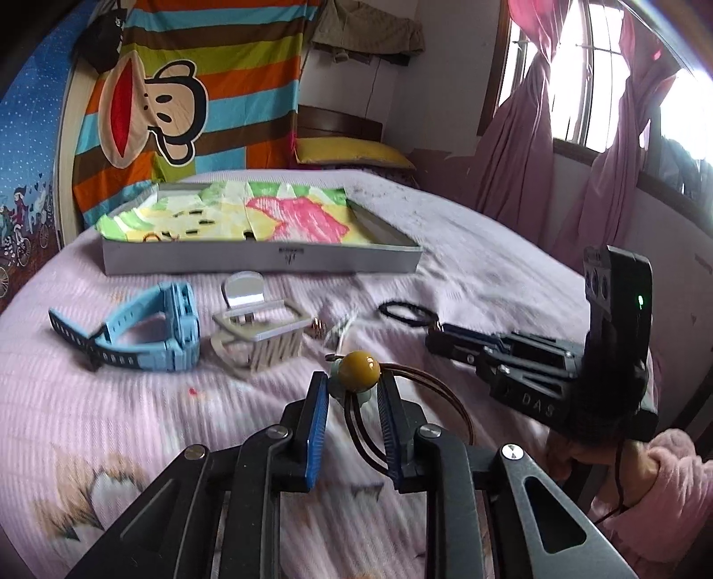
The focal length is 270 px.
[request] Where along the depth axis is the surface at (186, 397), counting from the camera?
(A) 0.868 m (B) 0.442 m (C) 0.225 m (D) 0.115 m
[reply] D
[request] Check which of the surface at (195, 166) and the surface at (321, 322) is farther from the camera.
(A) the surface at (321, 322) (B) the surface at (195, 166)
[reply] B
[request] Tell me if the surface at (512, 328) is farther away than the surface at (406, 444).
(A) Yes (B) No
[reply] A
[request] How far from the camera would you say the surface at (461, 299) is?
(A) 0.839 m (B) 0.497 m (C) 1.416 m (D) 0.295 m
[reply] D
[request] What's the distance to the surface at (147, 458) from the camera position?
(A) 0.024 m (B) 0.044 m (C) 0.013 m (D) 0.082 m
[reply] D
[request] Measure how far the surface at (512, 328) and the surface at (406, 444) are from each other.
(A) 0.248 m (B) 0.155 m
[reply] A
